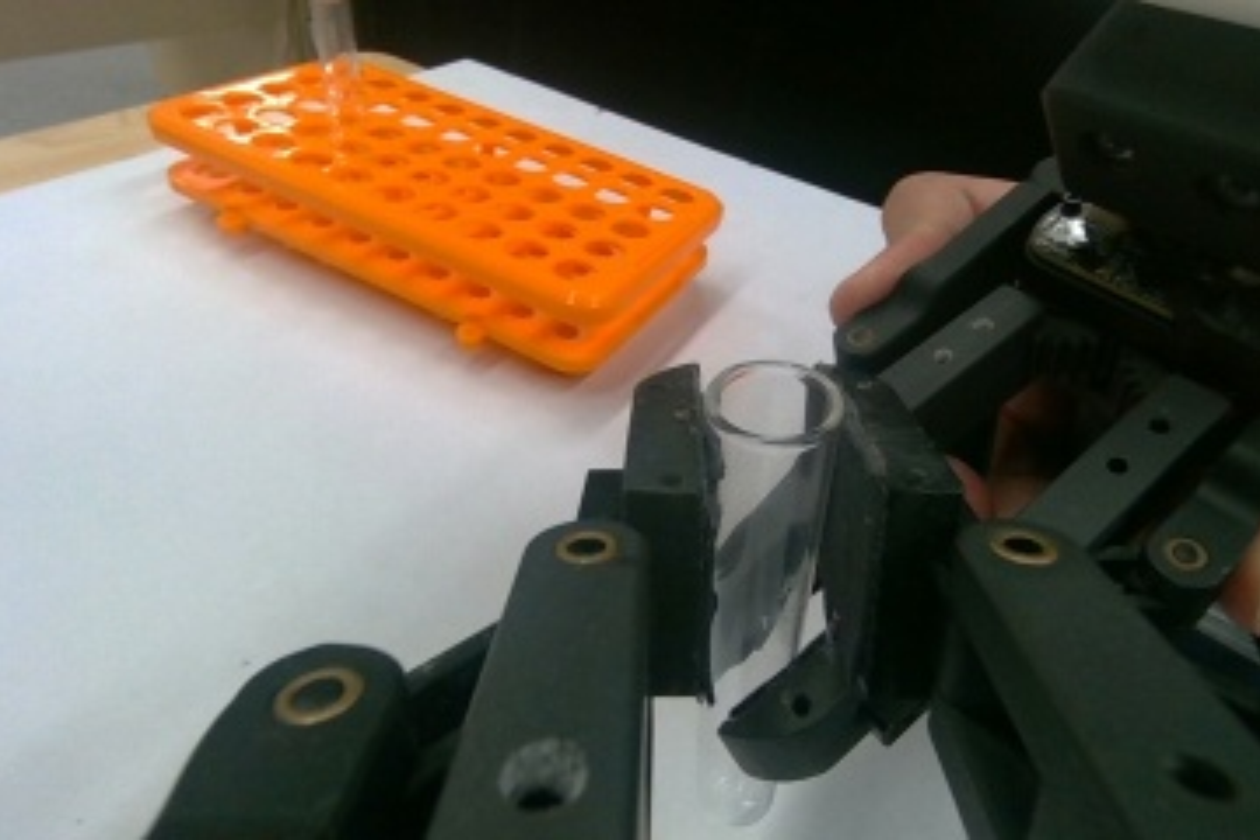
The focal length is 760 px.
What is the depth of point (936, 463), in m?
0.084
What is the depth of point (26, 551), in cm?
22.4
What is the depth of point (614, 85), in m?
1.206
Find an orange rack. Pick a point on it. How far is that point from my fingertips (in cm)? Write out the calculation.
Where the fingertips would meet: at (746, 433), depth ≈ 11.2 cm
Orange rack: at (526, 236), depth ≈ 30.9 cm
Forward = object depth - fingertip depth = 30.9 - 11.2 = 19.7 cm
Right of the fingertips ≈ -7.2 cm
Down from the fingertips ≈ -7.7 cm
Distance = sqrt(forward^2 + right^2 + down^2) = sqrt(19.7^2 + (-7.2)^2 + (-7.7)^2) = 22.3 cm
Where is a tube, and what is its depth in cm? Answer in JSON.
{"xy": [775, 404], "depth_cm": 10.5}
